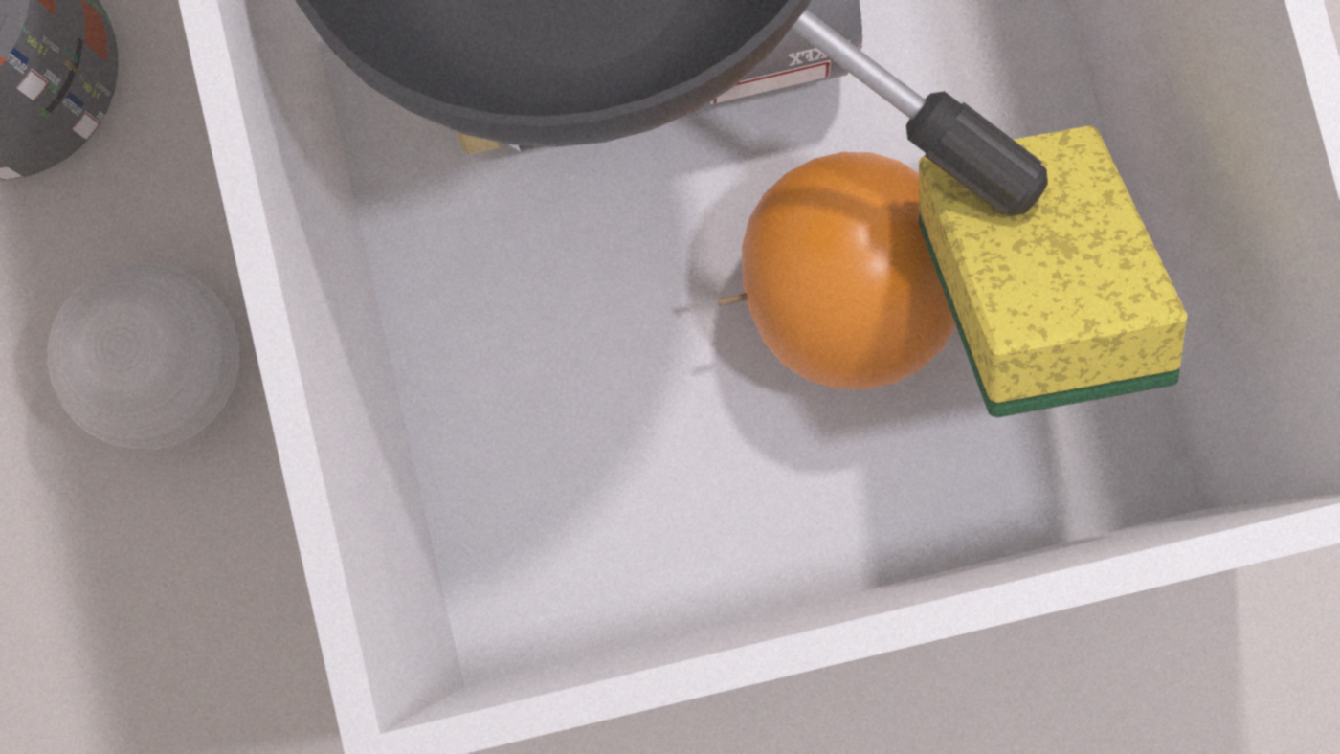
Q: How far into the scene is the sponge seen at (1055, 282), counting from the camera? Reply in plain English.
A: Maybe 61.5 centimetres.
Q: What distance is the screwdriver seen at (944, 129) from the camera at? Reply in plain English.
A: The depth is 62.0 centimetres.
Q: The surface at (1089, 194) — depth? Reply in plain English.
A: It's 64.0 centimetres away.
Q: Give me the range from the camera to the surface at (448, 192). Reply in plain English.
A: Maybe 76.1 centimetres.
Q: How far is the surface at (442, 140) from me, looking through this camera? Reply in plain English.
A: It's 76.3 centimetres away.
